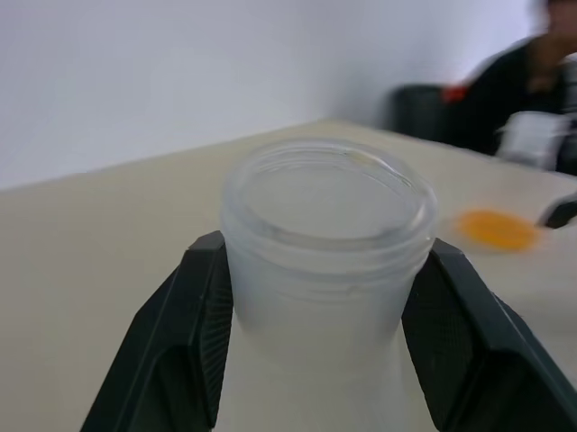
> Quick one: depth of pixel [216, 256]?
0.074 m
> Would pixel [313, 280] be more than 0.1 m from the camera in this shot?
Nope
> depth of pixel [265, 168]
0.091 m
